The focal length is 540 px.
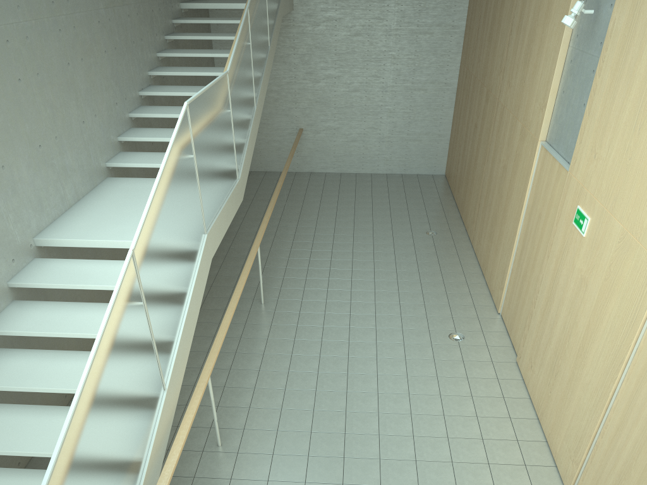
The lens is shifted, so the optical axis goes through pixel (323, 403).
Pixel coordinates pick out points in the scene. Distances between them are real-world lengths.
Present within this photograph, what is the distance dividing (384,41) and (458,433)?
8551 mm

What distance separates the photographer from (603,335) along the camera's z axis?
397 centimetres

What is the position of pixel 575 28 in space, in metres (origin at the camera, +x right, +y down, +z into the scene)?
(2.30, -3.42, 4.90)

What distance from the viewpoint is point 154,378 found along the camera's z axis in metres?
3.56

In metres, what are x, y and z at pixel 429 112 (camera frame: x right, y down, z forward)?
(2.12, -5.78, 10.68)

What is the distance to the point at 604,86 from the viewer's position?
13.5 ft

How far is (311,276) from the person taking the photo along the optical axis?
25.2 feet

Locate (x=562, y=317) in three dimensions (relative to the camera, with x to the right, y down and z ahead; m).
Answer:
(2.12, -0.76, 4.76)

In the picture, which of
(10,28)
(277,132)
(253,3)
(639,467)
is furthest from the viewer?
(277,132)

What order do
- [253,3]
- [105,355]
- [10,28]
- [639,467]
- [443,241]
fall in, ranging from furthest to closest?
[443,241], [253,3], [10,28], [639,467], [105,355]

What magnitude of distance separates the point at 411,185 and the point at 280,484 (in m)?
8.35

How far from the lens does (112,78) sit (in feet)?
20.1

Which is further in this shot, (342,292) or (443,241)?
(443,241)

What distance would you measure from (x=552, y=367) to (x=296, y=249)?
4.76 m

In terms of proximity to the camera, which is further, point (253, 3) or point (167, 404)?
point (253, 3)

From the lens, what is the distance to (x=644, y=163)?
349cm

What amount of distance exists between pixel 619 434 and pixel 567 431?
82 cm

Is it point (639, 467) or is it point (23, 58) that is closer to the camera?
point (639, 467)

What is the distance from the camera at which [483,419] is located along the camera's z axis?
5.27 meters

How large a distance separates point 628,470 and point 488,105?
6.38m

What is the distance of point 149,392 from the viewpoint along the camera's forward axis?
348cm

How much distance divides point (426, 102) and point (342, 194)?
249cm

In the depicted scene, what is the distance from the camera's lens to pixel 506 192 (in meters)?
6.68
